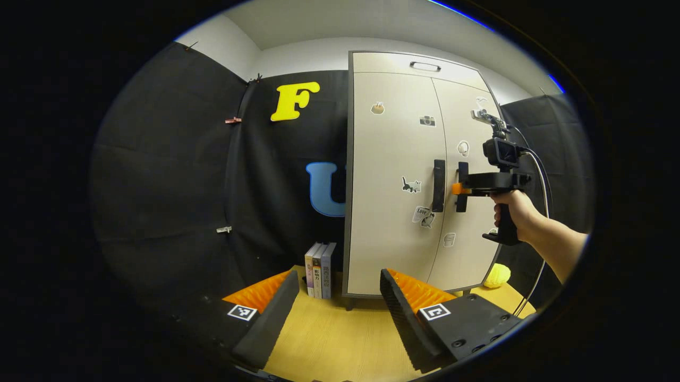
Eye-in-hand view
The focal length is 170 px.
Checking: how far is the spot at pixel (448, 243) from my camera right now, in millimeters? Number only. 402
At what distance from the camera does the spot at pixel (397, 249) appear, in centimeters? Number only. 43.7
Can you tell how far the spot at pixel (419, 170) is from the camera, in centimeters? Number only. 41.1
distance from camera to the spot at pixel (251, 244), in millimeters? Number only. 924
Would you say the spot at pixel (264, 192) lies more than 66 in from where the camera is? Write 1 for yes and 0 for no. 0
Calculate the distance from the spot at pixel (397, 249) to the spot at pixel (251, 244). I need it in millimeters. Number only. 889
